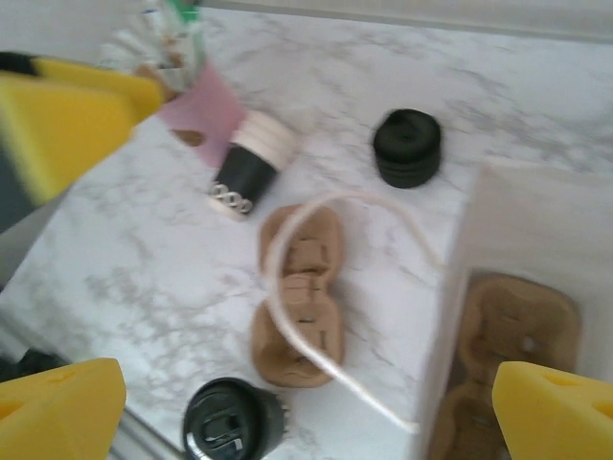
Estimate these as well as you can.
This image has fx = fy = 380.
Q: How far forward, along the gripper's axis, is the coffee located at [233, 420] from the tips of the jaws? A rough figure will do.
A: Still 17 cm.
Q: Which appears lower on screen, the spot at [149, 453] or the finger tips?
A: The spot at [149, 453] is lower in the photo.
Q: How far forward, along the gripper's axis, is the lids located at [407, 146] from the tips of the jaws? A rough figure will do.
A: Still 39 cm.
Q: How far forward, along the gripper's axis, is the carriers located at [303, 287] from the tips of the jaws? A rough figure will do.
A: Still 30 cm.
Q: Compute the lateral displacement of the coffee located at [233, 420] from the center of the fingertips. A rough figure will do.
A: Looks like 7 cm to the left.
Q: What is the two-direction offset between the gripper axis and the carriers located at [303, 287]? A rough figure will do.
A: Move 1 cm to the left and 17 cm down.
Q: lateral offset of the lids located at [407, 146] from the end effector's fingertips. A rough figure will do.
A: 12 cm to the right, approximately.
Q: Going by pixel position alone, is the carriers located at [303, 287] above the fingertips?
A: Yes.
